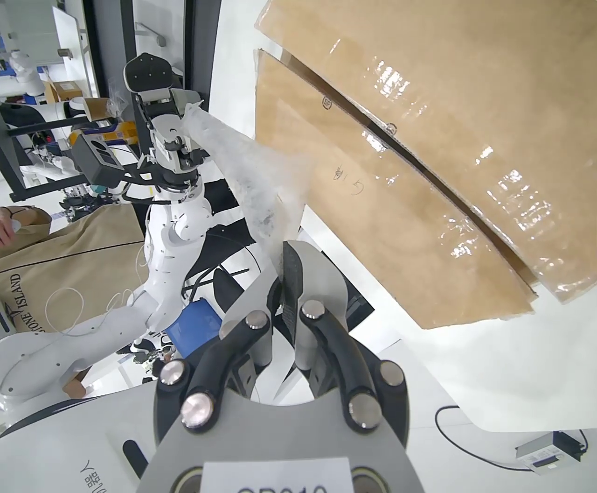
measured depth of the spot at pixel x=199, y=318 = 147.9cm
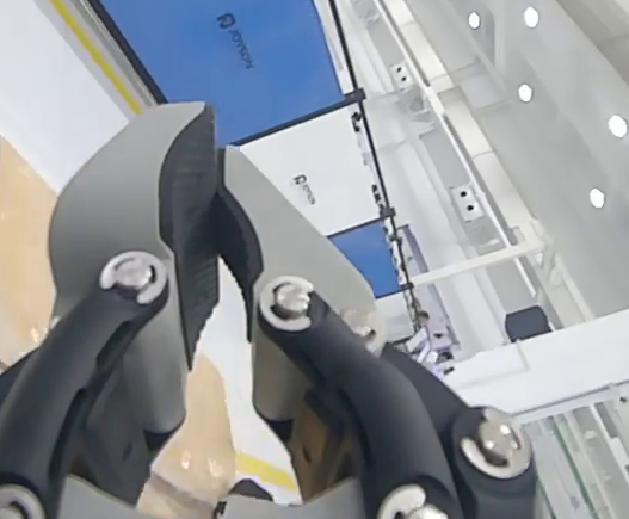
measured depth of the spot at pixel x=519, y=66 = 823.9cm
